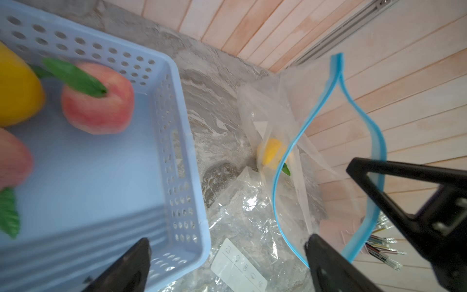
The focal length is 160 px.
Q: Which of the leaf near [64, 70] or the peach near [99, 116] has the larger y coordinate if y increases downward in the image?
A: The peach.
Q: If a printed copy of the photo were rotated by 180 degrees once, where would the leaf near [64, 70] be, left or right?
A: Right.
